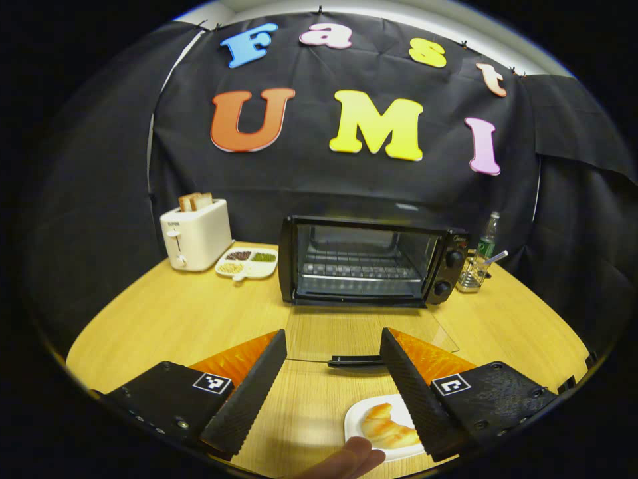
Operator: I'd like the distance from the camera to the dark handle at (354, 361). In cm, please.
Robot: 23.0 centimeters
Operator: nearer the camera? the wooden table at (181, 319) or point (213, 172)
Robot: the wooden table at (181, 319)
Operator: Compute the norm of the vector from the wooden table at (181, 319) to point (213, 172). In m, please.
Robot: 0.545 meters
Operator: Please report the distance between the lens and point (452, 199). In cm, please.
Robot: 65.4 centimeters
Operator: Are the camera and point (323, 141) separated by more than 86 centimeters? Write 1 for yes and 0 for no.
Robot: 0
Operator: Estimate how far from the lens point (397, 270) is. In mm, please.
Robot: 400 millimeters
